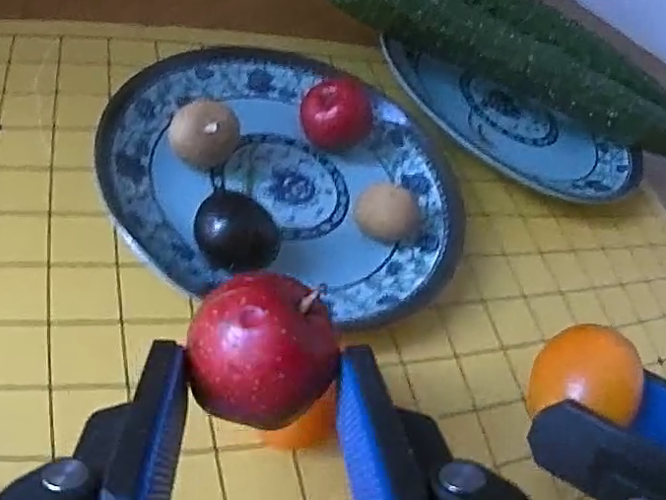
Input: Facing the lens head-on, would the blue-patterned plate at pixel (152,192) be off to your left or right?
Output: right
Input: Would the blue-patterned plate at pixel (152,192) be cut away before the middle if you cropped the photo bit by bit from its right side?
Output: no
